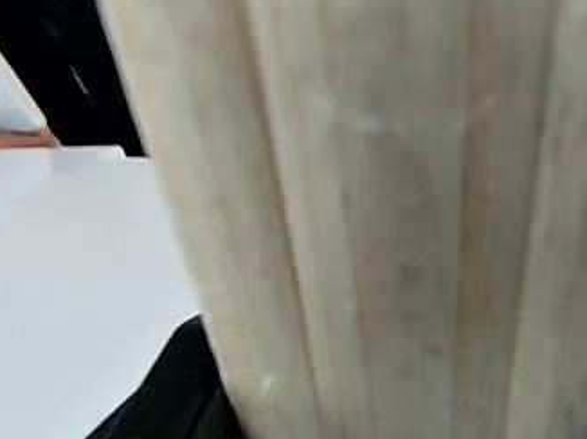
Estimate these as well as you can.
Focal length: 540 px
Let me know the depth of point (256, 49). No need to be exact.
Approximately 49 mm.
How far is the thick wooden leg near (404, 152) from where the picture was taken? No need to be exact.
Close to 49 mm.
Is it point (388, 438) or point (33, 161) that's closer to the camera?
point (388, 438)
Let me know the depth of point (361, 432). No need to be exact.
Depth: 61 mm.
Say how far the thick wooden leg near (404, 152) is from point (584, 434). No need to be exact.
Approximately 40 mm.
For the log: distance between point (388, 438) and point (361, 432)? No need to be exact.
It comes to 3 mm.
